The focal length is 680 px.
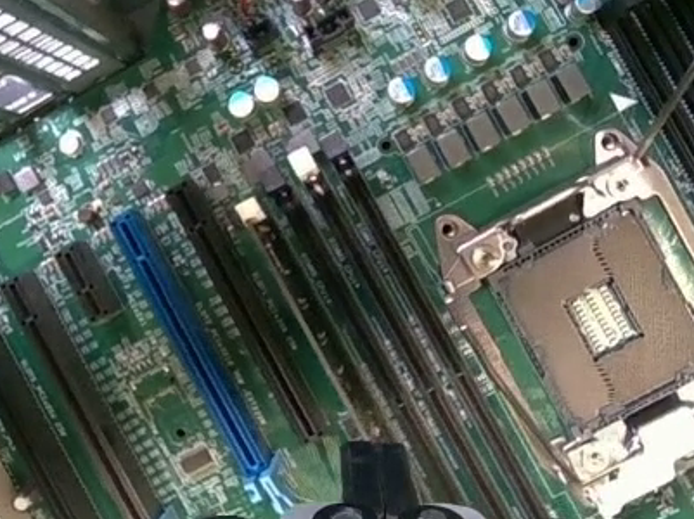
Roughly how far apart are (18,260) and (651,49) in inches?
8.40

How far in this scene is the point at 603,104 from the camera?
0.212 meters

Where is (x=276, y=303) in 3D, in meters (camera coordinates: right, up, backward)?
(-0.023, -0.014, -0.220)

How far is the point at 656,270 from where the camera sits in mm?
215

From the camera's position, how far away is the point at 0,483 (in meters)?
0.218

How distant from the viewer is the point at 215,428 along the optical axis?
0.224 m

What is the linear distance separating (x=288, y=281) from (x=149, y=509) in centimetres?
8.5

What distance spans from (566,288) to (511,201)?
0.104 feet

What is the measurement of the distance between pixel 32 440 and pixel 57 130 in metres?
0.099

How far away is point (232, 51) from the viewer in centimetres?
21.3

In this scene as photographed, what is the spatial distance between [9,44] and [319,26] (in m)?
0.088

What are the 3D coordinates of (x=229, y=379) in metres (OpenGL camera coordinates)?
(-0.038, -0.038, -0.220)

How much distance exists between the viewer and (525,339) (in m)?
0.217

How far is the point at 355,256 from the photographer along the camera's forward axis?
211mm

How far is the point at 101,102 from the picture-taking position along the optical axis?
0.215 m

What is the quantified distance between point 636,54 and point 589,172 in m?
0.038

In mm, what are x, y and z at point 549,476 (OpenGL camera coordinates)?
(63, -68, -222)

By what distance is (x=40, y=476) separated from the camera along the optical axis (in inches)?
8.48
